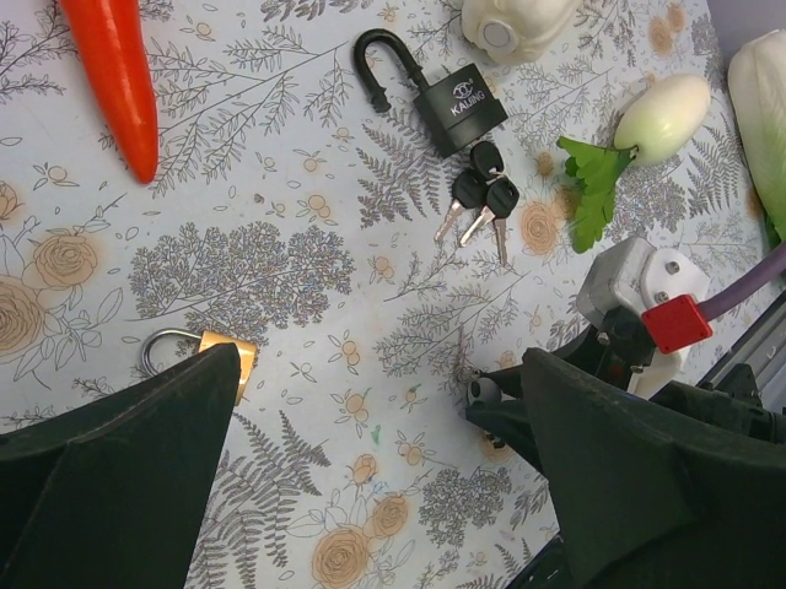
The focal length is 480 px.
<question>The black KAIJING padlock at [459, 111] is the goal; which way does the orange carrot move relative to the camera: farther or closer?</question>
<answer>farther</answer>
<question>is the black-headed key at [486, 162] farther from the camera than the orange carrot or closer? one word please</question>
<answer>farther</answer>
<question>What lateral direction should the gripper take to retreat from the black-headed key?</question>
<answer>left</answer>
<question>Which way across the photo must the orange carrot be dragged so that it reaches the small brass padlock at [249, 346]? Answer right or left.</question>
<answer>right</answer>
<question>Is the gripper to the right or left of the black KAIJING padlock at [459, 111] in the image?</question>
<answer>left</answer>
